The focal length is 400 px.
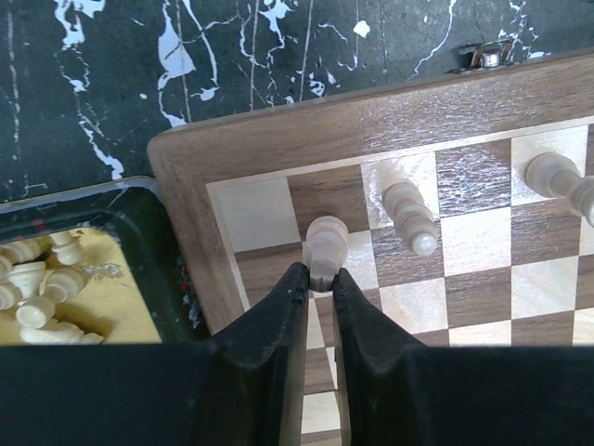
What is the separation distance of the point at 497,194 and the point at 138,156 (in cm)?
16.2

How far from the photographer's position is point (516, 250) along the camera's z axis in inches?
6.79

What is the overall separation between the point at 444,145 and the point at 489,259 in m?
0.058

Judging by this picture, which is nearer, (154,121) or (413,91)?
(413,91)

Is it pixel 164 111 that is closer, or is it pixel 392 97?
pixel 392 97

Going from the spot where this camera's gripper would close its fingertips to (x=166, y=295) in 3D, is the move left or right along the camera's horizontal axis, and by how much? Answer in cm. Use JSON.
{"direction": "left", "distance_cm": 6.2}

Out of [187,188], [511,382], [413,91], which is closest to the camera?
[511,382]

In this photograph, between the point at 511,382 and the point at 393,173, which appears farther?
the point at 393,173

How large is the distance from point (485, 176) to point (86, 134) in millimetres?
178

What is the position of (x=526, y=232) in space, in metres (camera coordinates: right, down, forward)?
(0.101, 0.004, 0.169)

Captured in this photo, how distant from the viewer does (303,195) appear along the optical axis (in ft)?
0.554

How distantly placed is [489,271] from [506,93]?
0.078 m

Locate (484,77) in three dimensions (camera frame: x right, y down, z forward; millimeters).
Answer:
(71, -55, 147)

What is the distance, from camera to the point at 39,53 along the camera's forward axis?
0.177 meters

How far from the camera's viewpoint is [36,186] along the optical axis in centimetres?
20.2

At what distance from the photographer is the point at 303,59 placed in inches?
6.73

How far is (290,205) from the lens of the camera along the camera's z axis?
171mm

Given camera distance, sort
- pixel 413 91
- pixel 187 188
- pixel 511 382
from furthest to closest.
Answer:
pixel 187 188 → pixel 413 91 → pixel 511 382

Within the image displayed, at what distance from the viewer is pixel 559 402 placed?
2.9 cm

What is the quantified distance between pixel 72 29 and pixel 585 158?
21.8 cm

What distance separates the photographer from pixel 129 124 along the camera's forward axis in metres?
0.187

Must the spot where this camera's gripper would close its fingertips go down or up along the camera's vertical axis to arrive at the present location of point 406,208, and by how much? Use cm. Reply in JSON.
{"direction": "up", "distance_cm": 2.4}

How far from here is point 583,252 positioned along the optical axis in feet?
0.559

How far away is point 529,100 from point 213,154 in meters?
0.126

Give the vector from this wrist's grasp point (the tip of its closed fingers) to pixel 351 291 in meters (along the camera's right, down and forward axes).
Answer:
(0.007, 0.000, -0.037)

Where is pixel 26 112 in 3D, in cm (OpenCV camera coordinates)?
(-12.1, -4.9, 18.8)

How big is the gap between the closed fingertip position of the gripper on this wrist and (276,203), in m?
0.039
